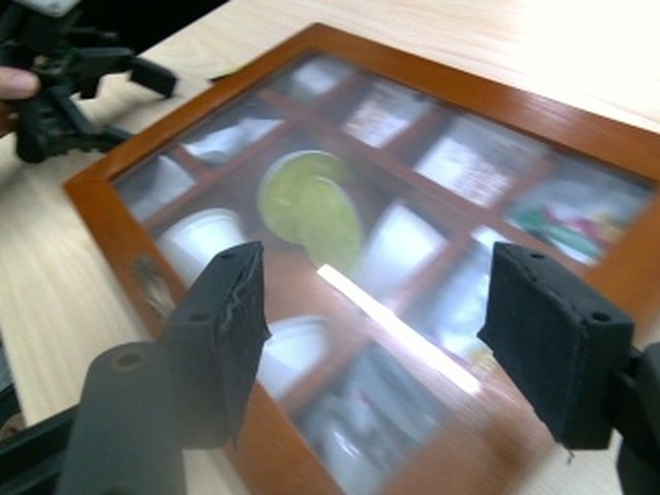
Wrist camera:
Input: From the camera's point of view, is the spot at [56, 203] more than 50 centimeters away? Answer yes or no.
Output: no
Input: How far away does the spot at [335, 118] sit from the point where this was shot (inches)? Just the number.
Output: 10.1
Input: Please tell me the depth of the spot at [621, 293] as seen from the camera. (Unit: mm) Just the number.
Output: 147
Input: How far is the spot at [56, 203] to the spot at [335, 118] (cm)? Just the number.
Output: 25.0
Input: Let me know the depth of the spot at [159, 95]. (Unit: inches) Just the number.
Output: 17.1
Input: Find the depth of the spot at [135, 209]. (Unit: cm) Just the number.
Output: 24.1
